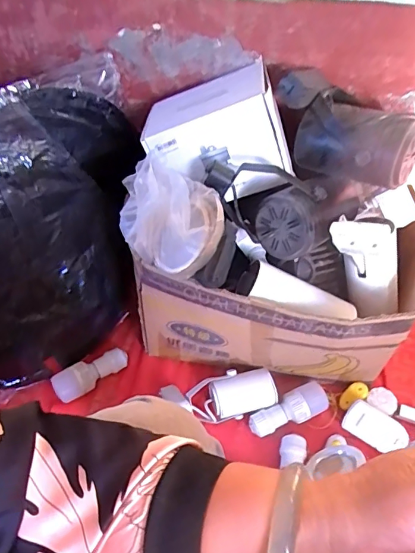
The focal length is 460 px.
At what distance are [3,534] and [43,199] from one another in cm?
62.4

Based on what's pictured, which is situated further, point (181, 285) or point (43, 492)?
point (181, 285)

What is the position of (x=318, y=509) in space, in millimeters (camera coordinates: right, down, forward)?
(59, 124, 232)

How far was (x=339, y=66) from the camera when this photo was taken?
712 mm

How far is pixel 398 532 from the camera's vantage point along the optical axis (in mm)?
214

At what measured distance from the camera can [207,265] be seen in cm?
64.3

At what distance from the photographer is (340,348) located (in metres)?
0.719

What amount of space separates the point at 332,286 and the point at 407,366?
274 millimetres

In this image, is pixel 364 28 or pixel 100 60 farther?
pixel 100 60

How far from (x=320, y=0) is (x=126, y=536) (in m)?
0.695

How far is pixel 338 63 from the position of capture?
71.0cm

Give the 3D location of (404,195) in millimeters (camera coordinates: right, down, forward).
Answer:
(308, -125, 743)

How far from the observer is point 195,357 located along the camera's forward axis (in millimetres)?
887

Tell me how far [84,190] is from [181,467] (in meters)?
0.652

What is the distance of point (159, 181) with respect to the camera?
610mm

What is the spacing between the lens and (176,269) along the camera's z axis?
648 mm

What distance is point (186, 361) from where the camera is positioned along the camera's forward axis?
0.901 meters

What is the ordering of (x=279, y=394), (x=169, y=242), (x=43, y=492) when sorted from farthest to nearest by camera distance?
(x=279, y=394)
(x=169, y=242)
(x=43, y=492)

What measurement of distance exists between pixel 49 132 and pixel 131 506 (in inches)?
25.92

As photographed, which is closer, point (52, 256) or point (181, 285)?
point (181, 285)

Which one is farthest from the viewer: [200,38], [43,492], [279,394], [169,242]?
[279,394]

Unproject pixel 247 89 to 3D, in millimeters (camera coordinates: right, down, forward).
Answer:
(54, -252, 658)

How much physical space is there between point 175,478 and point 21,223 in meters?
0.613
